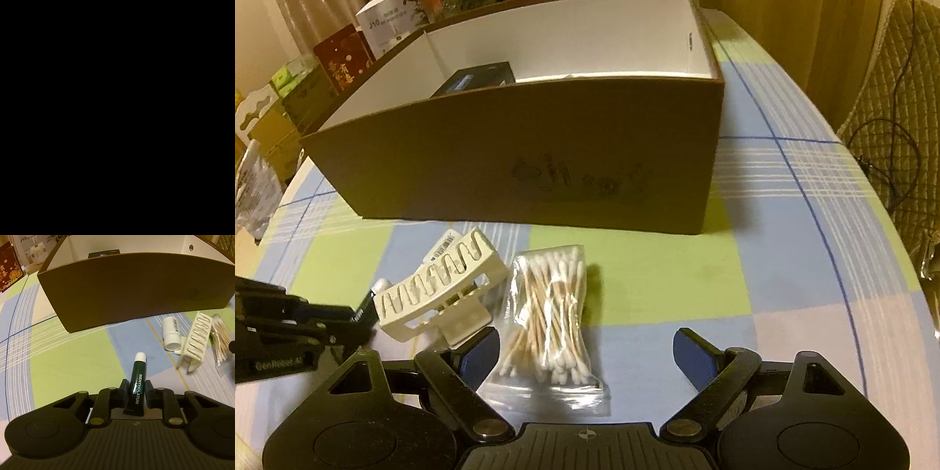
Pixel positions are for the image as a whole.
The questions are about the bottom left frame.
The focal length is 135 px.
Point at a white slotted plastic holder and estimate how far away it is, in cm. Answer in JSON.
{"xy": [197, 338], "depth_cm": 16.0}
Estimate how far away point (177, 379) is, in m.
0.177
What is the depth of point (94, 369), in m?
0.180
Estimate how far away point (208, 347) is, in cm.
20.5
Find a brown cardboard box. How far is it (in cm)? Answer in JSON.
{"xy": [139, 295], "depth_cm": 17.6}
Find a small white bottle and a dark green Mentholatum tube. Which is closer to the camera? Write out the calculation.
Small white bottle: pixel (171, 333), depth ≈ 18.4 cm
Dark green Mentholatum tube: pixel (138, 378), depth ≈ 15.1 cm
Comparison: 15.1 < 18.4
Closer to the camera: dark green Mentholatum tube
